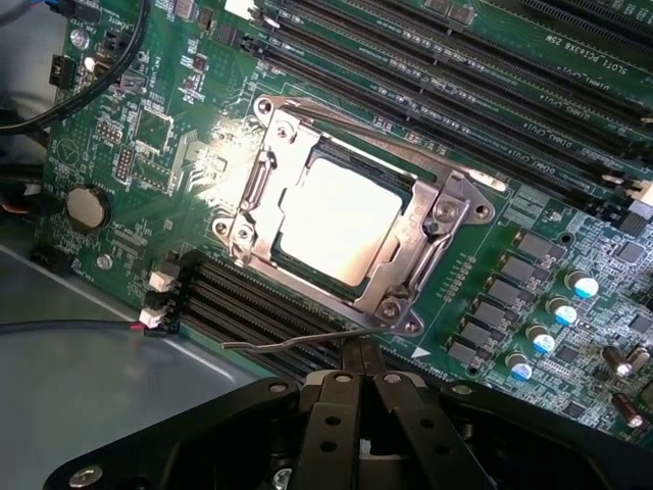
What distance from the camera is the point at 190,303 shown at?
0.192 m

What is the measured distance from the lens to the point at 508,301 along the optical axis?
0.508 ft

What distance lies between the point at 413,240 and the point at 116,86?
135mm

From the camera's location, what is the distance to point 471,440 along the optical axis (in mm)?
100

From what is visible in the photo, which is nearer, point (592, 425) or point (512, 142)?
point (512, 142)

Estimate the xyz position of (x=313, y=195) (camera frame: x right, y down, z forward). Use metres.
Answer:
(-0.005, -0.022, 0.160)

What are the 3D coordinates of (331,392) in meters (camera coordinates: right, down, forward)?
(0.001, 0.038, 0.107)

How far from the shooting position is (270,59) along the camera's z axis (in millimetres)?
153

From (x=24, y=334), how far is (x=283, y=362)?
111 mm

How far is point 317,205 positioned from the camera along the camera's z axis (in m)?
0.161

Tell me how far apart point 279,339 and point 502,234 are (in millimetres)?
108

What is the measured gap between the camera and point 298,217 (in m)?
0.165

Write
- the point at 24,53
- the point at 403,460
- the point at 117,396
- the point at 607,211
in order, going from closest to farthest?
the point at 403,460, the point at 607,211, the point at 117,396, the point at 24,53

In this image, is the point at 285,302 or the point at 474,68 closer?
the point at 474,68

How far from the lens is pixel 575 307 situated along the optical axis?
155 mm

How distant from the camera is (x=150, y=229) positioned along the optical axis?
7.55 inches

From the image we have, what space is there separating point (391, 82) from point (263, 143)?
0.179 feet

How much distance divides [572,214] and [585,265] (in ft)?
0.068

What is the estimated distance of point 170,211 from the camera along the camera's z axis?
0.186 metres

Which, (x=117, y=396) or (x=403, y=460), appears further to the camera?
(x=117, y=396)

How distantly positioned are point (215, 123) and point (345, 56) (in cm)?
6.0

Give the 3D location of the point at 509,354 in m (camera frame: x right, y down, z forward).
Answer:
(0.076, 0.044, 0.166)

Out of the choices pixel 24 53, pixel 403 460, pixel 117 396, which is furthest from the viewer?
pixel 24 53
